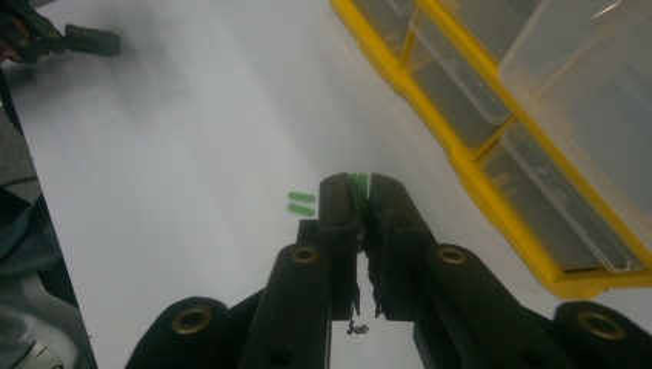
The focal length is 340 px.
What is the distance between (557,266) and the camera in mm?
275

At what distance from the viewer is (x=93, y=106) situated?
37.0 cm

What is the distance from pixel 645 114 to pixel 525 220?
0.463ft

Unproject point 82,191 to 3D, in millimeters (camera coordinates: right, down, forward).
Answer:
(-246, 8, 336)

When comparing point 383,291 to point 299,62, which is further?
point 299,62

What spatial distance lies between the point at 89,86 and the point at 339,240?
42.3cm

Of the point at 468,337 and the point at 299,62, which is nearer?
the point at 468,337

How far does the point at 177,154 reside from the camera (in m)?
0.35

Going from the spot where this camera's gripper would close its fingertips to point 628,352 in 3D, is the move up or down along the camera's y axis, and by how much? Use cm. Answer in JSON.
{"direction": "down", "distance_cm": 1.9}

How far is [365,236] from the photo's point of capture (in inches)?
3.77

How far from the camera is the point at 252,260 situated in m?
0.31

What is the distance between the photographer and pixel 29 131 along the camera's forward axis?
1.184 feet

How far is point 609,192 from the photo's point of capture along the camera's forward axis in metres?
0.20

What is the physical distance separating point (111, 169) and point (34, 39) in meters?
0.13

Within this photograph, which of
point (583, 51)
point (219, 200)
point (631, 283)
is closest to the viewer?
point (583, 51)

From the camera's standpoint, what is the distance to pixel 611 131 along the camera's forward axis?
0.593ft

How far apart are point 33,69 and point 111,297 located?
292 millimetres

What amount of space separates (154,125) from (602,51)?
377 millimetres

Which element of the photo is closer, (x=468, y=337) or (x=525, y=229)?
(x=468, y=337)

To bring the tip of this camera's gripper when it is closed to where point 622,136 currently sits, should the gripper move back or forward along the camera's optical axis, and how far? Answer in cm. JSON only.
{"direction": "forward", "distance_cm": 6.5}

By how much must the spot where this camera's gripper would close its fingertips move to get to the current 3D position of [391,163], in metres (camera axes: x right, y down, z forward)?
(0.058, -0.027, 0.228)

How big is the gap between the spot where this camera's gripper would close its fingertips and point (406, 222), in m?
0.03

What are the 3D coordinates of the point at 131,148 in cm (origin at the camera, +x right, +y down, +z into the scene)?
(-20.5, -3.8, 35.1)

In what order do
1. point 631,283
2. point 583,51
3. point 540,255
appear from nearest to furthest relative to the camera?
1. point 583,51
2. point 631,283
3. point 540,255

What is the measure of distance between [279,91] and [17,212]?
1.354ft

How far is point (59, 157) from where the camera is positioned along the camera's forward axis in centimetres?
34.9

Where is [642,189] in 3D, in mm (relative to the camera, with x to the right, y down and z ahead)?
(173, 3, 181)
